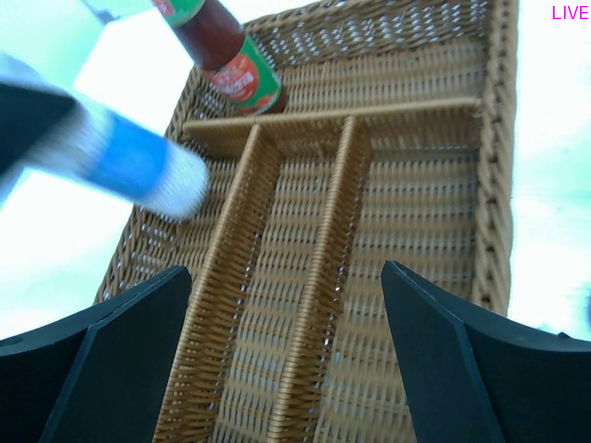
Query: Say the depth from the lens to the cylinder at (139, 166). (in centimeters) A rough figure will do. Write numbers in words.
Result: Twenty-five centimetres.
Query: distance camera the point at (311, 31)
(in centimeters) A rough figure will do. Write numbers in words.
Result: Thirty-five centimetres.
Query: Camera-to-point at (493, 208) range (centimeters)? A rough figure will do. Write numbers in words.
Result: Nineteen centimetres.
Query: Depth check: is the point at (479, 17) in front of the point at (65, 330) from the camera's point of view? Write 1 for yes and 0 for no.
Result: 0
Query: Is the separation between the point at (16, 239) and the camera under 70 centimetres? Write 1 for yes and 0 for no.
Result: 1
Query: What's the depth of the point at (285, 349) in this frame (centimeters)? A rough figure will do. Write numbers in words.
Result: Twenty-seven centimetres.
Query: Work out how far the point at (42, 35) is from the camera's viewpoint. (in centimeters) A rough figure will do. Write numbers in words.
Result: Sixty-six centimetres.
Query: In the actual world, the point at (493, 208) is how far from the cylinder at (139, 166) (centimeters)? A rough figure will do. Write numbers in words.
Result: Twenty-two centimetres.
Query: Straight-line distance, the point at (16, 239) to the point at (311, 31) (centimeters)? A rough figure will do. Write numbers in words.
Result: Fifty centimetres.
